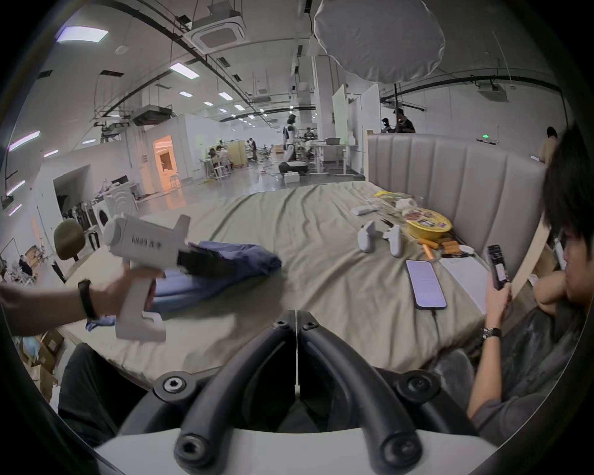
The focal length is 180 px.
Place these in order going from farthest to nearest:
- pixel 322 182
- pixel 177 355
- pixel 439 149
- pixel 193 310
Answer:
1. pixel 322 182
2. pixel 439 149
3. pixel 193 310
4. pixel 177 355

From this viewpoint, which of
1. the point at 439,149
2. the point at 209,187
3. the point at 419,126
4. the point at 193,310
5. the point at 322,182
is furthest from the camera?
the point at 419,126

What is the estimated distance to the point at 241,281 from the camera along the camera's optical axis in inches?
16.52

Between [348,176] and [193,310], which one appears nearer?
[193,310]

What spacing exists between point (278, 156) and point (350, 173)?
367.2 centimetres

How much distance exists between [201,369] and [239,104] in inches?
331.43

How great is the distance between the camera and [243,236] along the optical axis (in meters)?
0.62

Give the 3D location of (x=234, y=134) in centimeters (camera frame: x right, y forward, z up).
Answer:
(-268.0, 635.2, 437.8)

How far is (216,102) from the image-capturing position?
546.5 cm

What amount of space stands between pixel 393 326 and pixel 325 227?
41.9 cm

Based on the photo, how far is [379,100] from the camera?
1.89 metres

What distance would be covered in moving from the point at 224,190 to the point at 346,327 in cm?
423.0

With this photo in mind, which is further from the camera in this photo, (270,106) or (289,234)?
(270,106)

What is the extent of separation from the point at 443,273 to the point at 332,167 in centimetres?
493.2

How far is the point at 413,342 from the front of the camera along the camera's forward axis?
23.3 centimetres

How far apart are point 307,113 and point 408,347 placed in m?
7.81

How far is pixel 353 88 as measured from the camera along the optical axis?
4.63 metres

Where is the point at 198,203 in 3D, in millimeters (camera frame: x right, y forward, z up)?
(-710, 1124, 246)

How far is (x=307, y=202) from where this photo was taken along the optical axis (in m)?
0.89

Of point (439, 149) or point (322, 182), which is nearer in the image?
point (439, 149)

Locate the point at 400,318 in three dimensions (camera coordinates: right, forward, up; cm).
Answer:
(20.2, 28.3, -15.8)

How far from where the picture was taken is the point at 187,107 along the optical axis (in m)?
5.12

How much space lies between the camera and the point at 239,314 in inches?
13.06
